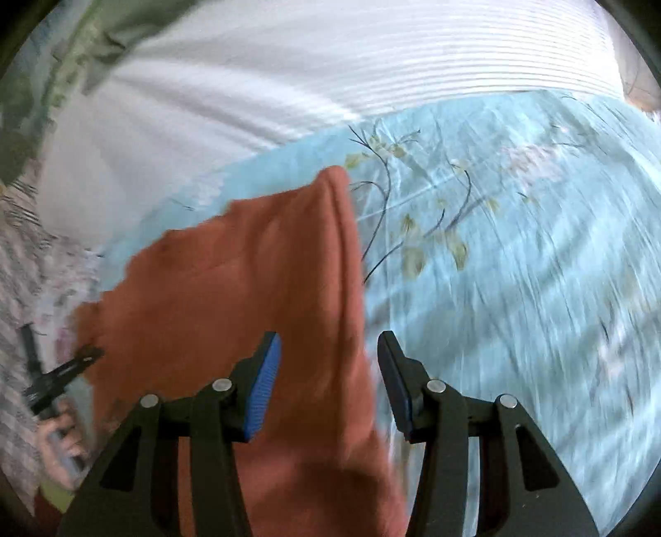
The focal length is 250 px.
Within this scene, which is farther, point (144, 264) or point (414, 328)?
point (144, 264)

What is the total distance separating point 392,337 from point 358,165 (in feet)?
0.676

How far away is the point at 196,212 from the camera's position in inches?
13.62

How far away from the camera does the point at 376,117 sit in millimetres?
280

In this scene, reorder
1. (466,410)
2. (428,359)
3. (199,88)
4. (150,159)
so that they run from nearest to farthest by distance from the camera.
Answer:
(466,410) → (428,359) → (199,88) → (150,159)

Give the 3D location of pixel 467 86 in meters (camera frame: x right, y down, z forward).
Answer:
(0.187, -0.249, 0.231)

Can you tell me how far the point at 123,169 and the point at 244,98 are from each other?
0.262 meters

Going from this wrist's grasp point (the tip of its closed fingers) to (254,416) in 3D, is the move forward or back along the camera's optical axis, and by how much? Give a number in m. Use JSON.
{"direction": "back", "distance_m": 0.056}

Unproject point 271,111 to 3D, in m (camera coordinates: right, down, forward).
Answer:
(-0.073, -0.214, 0.284)

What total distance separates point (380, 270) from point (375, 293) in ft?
0.054

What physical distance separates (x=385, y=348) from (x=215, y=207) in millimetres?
317

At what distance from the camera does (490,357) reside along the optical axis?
4.64 inches

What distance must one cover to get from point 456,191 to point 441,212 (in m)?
0.025

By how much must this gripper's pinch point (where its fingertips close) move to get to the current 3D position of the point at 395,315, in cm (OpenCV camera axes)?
(4.3, -0.9, 3.0)

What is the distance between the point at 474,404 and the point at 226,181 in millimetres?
381

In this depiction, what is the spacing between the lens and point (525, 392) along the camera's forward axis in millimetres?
98

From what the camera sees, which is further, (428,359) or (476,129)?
(476,129)

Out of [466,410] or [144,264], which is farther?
[144,264]

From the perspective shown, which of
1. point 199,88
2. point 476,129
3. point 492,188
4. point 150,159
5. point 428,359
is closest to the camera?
point 428,359

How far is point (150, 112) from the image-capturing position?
9.82 inches

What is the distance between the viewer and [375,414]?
129 millimetres

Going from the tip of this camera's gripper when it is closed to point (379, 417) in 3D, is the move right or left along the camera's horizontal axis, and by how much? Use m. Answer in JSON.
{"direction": "right", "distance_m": 0.029}

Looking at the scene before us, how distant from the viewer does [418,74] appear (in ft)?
0.770

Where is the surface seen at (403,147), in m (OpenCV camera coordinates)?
(0.081, -0.132, 0.236)

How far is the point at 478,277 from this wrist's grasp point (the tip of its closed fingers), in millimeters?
100

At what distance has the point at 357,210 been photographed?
21.9cm

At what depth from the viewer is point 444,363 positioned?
0.129m
